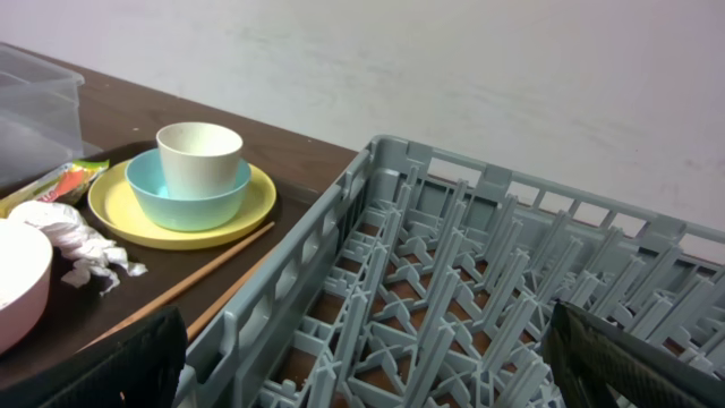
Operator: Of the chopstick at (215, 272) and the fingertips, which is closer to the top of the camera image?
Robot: the chopstick at (215, 272)
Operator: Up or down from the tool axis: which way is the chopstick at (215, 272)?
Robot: down
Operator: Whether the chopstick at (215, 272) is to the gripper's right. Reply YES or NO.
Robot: NO
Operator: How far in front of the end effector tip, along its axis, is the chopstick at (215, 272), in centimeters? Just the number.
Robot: 20.1
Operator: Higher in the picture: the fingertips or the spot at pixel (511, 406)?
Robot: the fingertips
